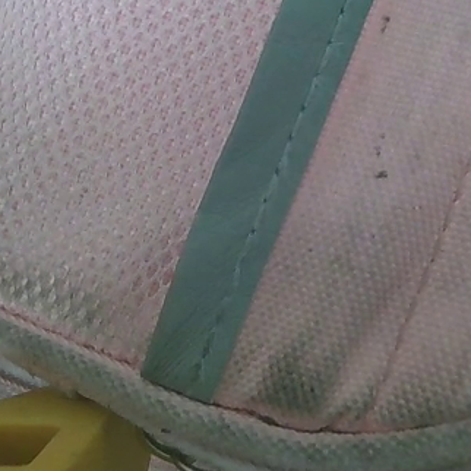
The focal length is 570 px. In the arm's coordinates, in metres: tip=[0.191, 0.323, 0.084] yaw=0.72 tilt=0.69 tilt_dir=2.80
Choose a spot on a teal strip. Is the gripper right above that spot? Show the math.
Teal strip: pixel (274, 174)
Spot straight below the gripper: (311, 402)
Error right in the picture ~ 0.009 m, ignoring height (the point only appears left of the landing spot because of the viewpoint)
Error up in the picture ~ 0.032 m
Picture right, in the arm's axes = (cos(yaw), sin(yaw)) = (cos(0.72), sin(0.72)) = (0.752, 0.659)
Picture up, in the arm's axes = (-sin(yaw), cos(yaw)) = (-0.659, 0.752)
Move = error right * picture right + error up * picture up = 0.009 * (0.752, 0.659) + 0.032 * (-0.659, 0.752) = (-0.014, 0.030) m
Goal = tip + move = (0.191, 0.323) + (-0.014, 0.030) = (0.177, 0.353) m
Distance to move = sqrt((-0.014)**2 + 0.030**2) = 0.033 m
Lined up (within 0.02 m)? 0.033 >= 0.02, so no
